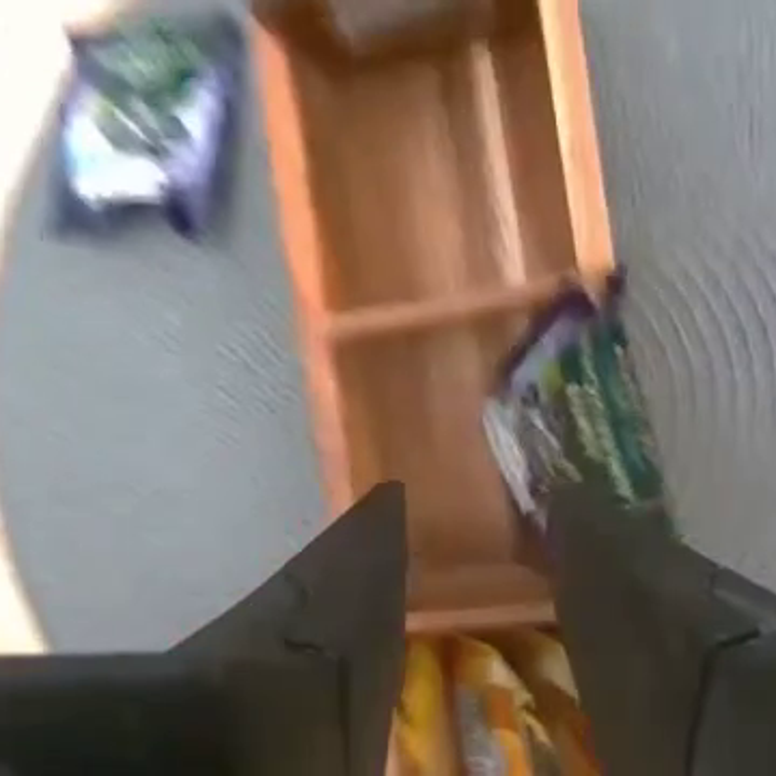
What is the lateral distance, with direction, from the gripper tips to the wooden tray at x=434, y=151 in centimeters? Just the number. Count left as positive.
+0.5
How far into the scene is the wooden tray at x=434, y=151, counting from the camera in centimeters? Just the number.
20.8
